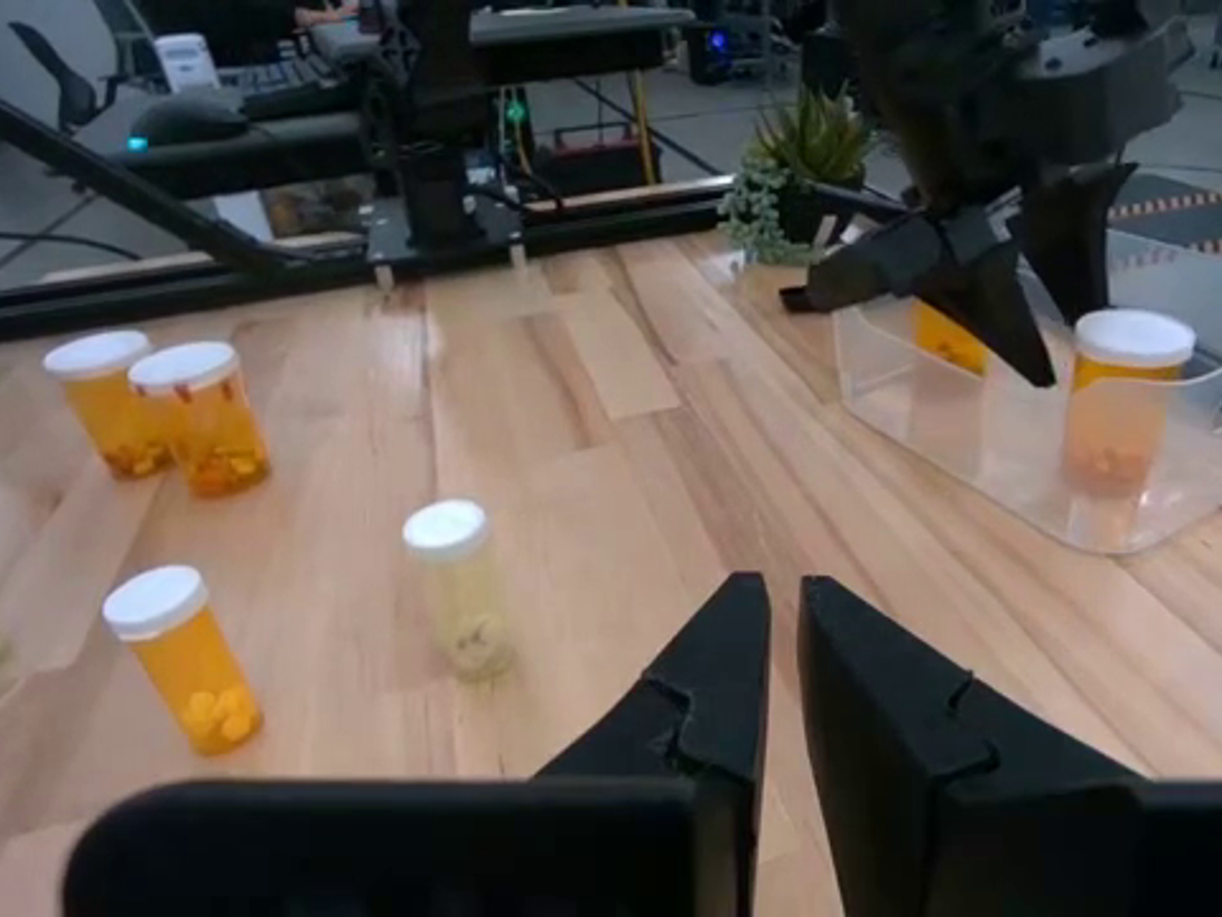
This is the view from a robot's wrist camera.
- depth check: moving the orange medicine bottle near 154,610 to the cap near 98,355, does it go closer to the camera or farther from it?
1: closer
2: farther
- 2: farther
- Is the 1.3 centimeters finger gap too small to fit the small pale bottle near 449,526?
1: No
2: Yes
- 2: Yes
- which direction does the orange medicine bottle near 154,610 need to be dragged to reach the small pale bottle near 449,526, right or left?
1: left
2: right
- 2: right
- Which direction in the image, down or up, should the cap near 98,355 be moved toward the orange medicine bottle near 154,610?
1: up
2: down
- 2: down
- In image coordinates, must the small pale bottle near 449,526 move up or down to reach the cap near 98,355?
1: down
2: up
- 2: up
